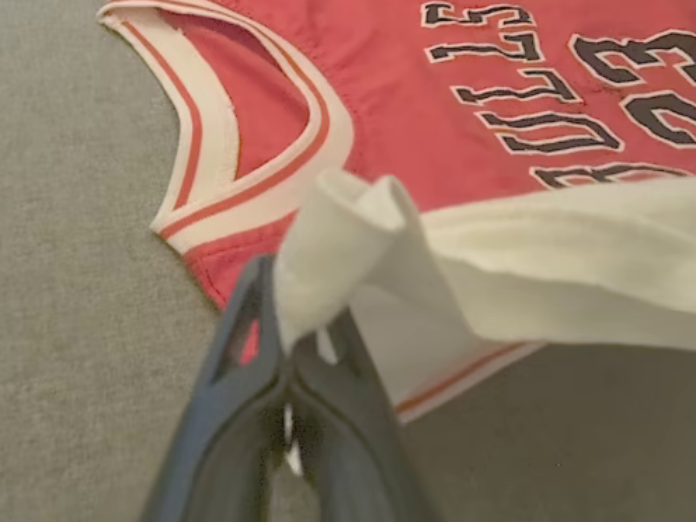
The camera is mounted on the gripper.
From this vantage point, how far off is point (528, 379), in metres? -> Roughly 0.216 metres from the viewpoint.
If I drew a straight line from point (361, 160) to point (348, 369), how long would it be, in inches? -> Just about 6.9 inches.
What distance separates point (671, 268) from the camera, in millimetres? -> Looks like 135 millimetres.
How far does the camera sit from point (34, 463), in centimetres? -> 16.5 centimetres or so.
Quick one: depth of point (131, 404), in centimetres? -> It's roughly 18.0 centimetres from the lens.
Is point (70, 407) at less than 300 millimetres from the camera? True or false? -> true
